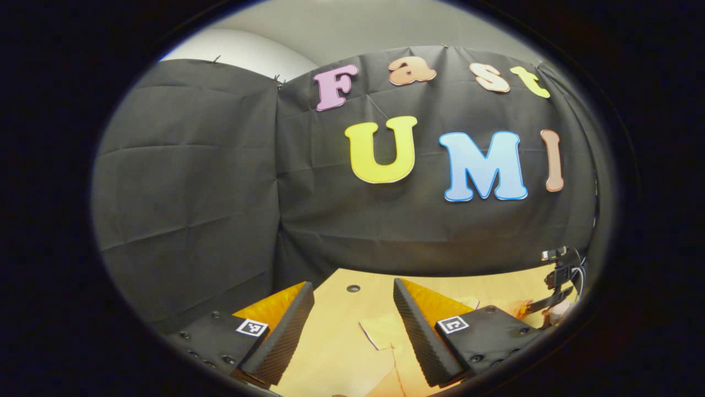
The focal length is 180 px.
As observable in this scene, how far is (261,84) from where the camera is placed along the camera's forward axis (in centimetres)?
105.6

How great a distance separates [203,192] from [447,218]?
3.766 feet

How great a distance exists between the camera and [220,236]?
0.678m

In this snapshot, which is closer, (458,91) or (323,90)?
(458,91)

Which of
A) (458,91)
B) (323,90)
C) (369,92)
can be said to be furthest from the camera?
(323,90)

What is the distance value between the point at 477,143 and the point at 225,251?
134.4cm

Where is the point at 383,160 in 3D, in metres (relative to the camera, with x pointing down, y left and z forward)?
(-0.227, -0.148, 0.828)

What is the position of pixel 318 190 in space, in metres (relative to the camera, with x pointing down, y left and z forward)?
(-0.072, 0.190, 0.966)

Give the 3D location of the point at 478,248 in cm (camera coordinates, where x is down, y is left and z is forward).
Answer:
(23.6, -56.2, 61.7)

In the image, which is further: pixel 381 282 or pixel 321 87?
pixel 321 87

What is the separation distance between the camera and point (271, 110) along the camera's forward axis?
1137 millimetres

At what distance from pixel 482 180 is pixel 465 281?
514 millimetres

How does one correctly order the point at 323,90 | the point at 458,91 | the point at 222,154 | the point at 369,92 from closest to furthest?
the point at 458,91 < the point at 222,154 < the point at 369,92 < the point at 323,90

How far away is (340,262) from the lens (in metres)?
0.903

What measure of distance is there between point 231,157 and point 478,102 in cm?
139.3

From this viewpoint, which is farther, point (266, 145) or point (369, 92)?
point (266, 145)

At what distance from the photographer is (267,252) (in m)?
0.913

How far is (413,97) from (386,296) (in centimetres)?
109.4

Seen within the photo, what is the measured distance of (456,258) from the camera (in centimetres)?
66.0

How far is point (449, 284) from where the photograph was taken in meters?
0.602

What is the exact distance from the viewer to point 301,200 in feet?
3.316

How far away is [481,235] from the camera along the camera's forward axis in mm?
610

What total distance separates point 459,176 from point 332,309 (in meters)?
0.791
